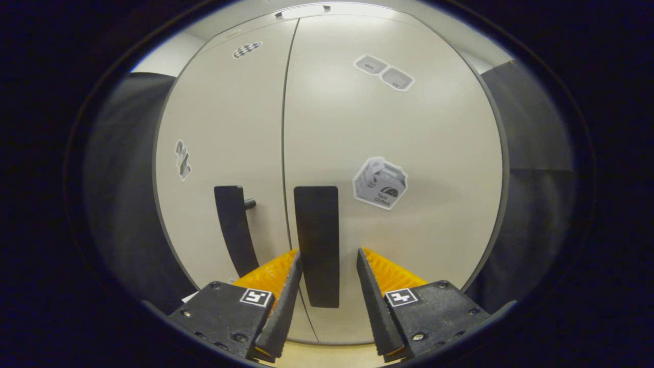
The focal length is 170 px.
[request] Along the viewing direction, how far away is point (420,98)? Report lengths in metres. No need to be exact.
[reply] Estimated at 0.13 meters.
[request] Along the viewing direction, how far away is point (198,129)? Report lengths in metres. No need to be exact.
[reply] Estimated at 0.15 meters.
[request] Along the viewing direction, how far away is point (288,225)? Report lengths in metres. No need to be exact.
[reply] Estimated at 0.16 meters.
[request] Along the viewing direction, how far away is point (277,148)? Report lengths in metres. No need to be exact.
[reply] Estimated at 0.15 meters.
[request] Along the viewing direction, how far away is point (309,78)? Report lengths in metres. No need to be exact.
[reply] Estimated at 0.14 meters.
[request] Along the viewing direction, how far away is point (415,240)? Report lengths in metres. No need to be exact.
[reply] Estimated at 0.15 meters.
[request] please estimate depth for point (440,163)
Report lengths in metres. No need to be exact.
[reply] I'd estimate 0.14 meters.
[request] Give me the direct distance from point (420,98) to point (277,148). Report lengths in metres. No need to be exact.
[reply] Around 0.16 meters, point to point.
